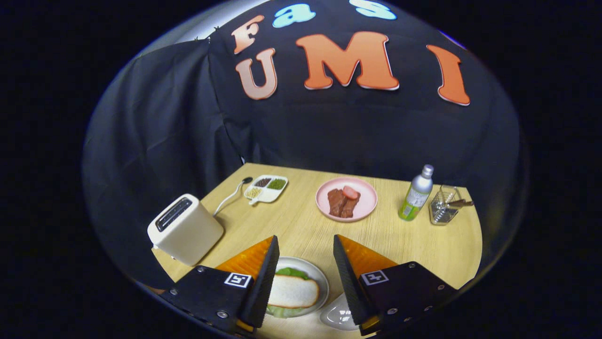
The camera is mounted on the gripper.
est. distance the spot at <407, 222> to the green-labelled bottle @ <415, 194> (mm): 120
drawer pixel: Can't see any drawer
pixel of the cream toaster: <185, 228>
3D dist the spot at <392, 179> to the spot at <259, 98> (mm): 768
camera-nearest of the spot at <262, 235> and the white plate @ <321, 278>: white plate @ <321, 278>
depth order the spot at <194, 232> vs the spot at <300, 205> - farther: spot at <300, 205>
